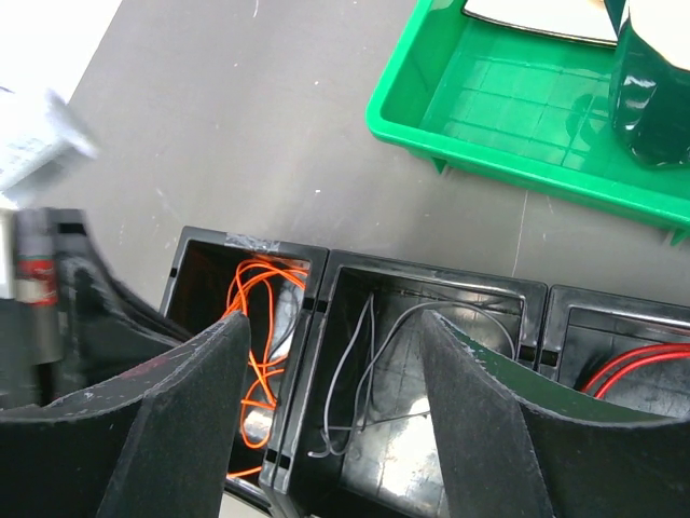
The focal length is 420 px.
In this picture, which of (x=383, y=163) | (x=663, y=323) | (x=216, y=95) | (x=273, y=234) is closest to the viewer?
(x=663, y=323)

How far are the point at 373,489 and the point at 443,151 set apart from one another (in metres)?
0.228

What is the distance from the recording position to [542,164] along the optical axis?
232 millimetres

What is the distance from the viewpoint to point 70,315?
0.177 m

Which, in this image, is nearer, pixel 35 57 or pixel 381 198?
pixel 381 198

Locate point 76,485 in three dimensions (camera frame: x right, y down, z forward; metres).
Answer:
(-0.036, 0.030, 0.056)

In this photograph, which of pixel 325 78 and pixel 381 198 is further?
pixel 325 78

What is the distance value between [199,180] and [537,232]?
309mm

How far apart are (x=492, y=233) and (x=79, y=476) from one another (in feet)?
0.924

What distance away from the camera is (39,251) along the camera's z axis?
166mm

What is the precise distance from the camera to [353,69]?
37.3 cm

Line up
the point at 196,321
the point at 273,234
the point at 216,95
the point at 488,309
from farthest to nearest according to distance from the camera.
the point at 216,95 > the point at 273,234 > the point at 196,321 > the point at 488,309

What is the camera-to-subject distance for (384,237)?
0.327 metres

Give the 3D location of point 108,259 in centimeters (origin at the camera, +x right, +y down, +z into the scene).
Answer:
(-25.0, -0.3, 44.3)

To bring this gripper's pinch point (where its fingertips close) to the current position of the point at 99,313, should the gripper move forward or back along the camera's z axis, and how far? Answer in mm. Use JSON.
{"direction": "forward", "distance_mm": 37}

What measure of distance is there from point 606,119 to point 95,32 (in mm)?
603

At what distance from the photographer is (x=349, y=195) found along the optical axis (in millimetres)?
346

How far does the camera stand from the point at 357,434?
298 mm

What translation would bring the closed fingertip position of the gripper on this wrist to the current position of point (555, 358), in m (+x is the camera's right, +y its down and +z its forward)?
(0.102, 0.024, 0.046)

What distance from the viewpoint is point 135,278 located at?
42.2 cm

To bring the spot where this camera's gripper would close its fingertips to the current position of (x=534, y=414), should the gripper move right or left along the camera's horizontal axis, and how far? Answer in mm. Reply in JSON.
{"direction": "right", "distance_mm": 33}

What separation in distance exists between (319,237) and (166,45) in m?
0.325

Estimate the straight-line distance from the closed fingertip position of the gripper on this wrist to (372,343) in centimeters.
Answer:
15.5

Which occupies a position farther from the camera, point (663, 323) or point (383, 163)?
point (383, 163)

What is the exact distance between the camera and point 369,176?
344 millimetres

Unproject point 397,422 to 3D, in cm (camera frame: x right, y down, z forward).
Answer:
(3.6, 11.0, 29.0)

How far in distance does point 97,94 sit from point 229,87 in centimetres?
20.9
